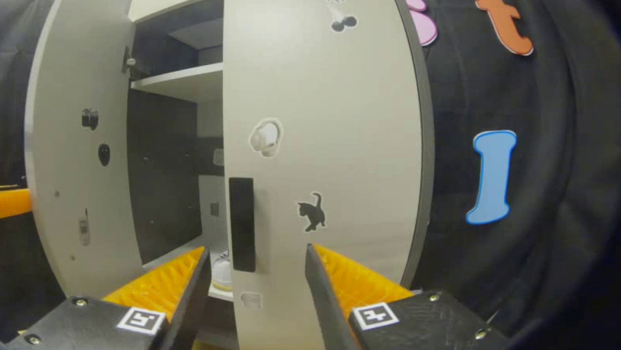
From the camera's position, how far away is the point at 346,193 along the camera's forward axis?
29.4 centimetres

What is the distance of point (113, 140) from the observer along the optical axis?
1.130 feet

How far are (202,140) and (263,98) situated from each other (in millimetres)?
435

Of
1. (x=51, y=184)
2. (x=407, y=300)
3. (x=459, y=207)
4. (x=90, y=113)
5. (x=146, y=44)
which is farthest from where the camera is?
(x=459, y=207)

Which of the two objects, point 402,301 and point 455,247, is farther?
point 455,247

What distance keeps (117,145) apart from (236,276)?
33.4cm

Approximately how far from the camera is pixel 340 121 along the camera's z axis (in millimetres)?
284

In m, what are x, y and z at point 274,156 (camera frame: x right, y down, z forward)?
(-0.042, -0.024, 0.297)

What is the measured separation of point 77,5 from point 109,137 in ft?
0.945

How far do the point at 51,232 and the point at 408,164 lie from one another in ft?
1.662

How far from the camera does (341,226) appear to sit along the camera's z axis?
30.0 cm

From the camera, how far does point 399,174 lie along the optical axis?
28.5cm

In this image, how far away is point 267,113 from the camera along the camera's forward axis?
0.954ft

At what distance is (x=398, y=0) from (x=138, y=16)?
48.2cm

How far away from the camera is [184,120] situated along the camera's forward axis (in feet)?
1.901

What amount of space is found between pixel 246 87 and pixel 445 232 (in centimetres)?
66.7

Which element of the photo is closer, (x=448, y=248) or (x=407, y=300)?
(x=407, y=300)

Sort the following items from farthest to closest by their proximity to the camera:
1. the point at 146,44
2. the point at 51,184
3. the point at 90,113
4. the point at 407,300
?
the point at 146,44, the point at 90,113, the point at 51,184, the point at 407,300

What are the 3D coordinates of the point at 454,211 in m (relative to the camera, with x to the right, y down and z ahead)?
(0.407, 0.123, 0.624)

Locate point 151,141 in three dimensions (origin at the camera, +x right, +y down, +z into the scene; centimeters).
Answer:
(-33.9, -7.6, 45.8)

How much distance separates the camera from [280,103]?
288 mm

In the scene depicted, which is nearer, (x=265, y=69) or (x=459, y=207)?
(x=265, y=69)

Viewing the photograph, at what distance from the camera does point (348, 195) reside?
29.4 centimetres
